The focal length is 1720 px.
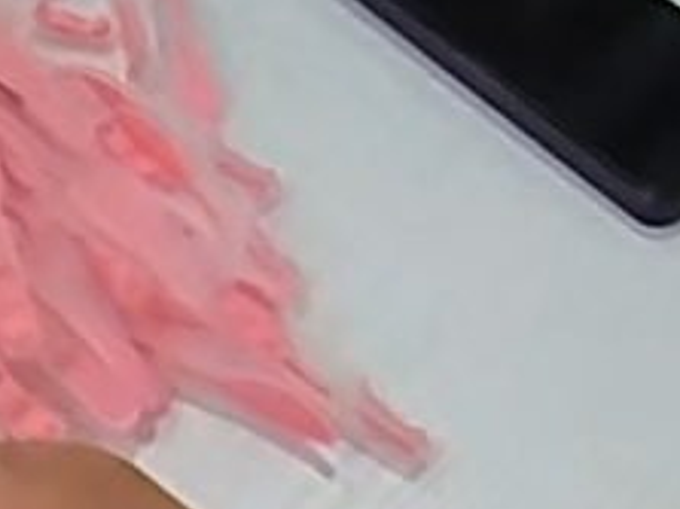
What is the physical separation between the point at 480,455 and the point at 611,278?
7.4cm

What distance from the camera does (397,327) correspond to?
46.9cm

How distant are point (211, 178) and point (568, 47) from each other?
129 mm

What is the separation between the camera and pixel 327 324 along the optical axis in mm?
470

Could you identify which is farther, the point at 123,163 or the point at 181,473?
the point at 123,163

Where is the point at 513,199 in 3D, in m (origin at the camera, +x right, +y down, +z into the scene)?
(0.052, -0.016, 0.510)

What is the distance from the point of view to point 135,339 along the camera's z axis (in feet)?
1.485

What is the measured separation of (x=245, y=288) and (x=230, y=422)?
38 millimetres

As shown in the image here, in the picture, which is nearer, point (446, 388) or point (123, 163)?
point (446, 388)

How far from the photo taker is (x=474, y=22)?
547 mm

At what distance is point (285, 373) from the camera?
0.447 m

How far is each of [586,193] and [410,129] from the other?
2.33 inches

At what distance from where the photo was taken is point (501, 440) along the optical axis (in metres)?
0.446

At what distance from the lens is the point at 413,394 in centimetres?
45.3

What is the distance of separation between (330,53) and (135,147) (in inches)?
3.08

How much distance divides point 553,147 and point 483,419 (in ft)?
0.345

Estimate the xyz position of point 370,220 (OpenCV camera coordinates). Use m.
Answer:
(0.009, -0.010, 0.499)

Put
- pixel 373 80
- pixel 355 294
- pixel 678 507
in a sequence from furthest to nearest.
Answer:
pixel 373 80, pixel 355 294, pixel 678 507

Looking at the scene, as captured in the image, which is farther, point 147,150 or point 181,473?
point 147,150

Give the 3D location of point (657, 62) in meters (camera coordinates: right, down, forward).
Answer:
(0.102, -0.062, 0.548)

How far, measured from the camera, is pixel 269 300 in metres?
0.466

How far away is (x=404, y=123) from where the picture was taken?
1.743 ft

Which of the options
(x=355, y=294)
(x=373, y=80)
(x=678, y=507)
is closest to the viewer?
(x=678, y=507)
